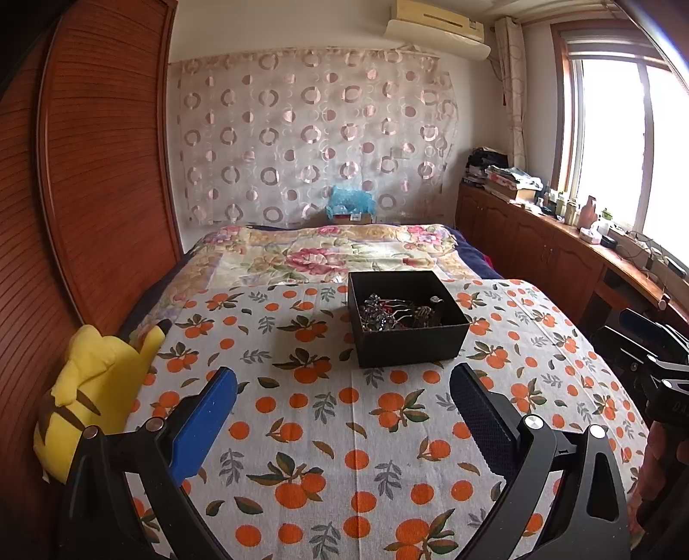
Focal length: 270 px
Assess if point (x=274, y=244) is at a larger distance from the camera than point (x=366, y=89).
no

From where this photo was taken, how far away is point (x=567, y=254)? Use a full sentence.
The photo places point (x=567, y=254) at a depth of 1.05 meters.

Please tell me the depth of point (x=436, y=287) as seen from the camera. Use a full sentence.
From where the picture was taken, point (x=436, y=287) is about 0.36 meters away.

